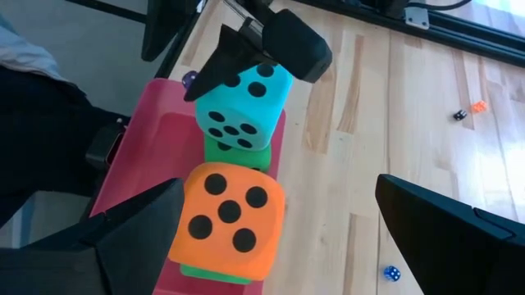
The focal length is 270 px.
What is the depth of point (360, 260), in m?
0.35
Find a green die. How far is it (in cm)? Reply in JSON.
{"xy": [239, 156], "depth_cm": 30.2}
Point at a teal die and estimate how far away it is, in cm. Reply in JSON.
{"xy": [242, 102], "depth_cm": 23.8}
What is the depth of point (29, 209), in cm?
99.3
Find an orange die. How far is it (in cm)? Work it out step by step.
Pixel: (230, 216)
Endpoints: (218, 271), (242, 166)
Span in the image = sqrt((242 - 218)^2 + (271 - 166)^2) = 108 px
True span ≈ 7.7 cm
Distance = focal length * true span / span in the image = 270 * 7.7 / 108 = 19.2 cm
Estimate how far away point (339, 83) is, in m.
0.47
